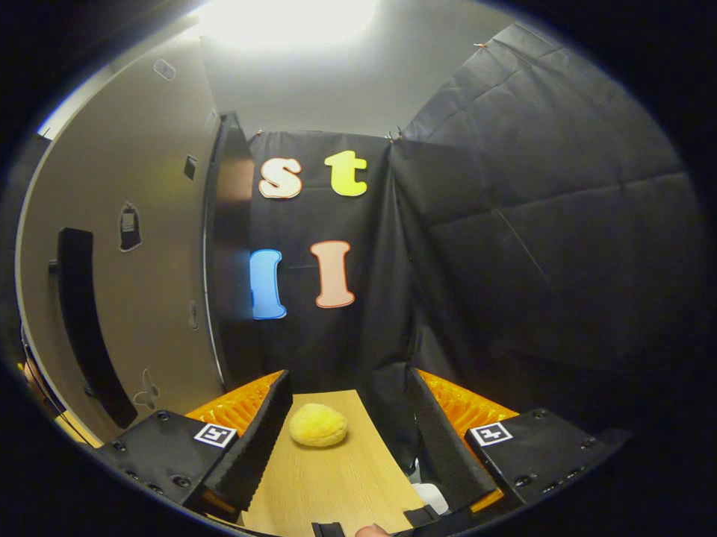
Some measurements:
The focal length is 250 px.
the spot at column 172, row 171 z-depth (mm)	224
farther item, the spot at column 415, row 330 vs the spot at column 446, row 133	spot at column 415, row 330
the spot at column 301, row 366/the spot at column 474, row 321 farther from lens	spot at column 301, row 366
